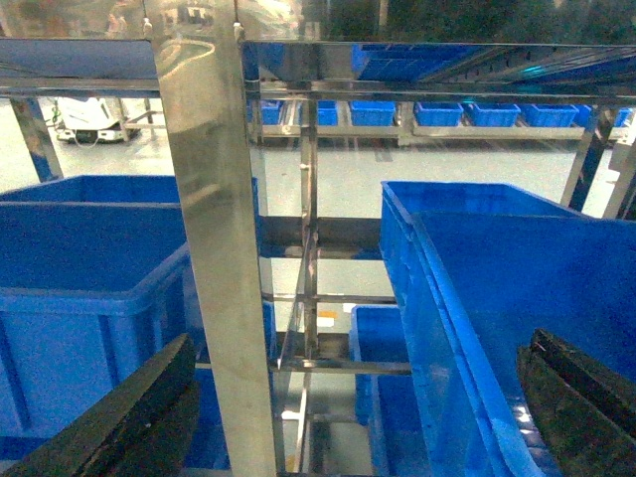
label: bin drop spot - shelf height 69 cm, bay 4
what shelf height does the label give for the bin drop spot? the label gives a shelf height of 69 cm.
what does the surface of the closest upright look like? shiny with mottled, cloudy patches
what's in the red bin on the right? that bin is blue, not red
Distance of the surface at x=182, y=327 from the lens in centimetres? 45.8cm
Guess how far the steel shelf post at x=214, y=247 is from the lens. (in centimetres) 21.1cm
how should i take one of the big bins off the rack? grip it firmly by the rim and slide it out level so it doesn't catch on the posts.
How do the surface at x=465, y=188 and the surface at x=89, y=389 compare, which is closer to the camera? The surface at x=89, y=389
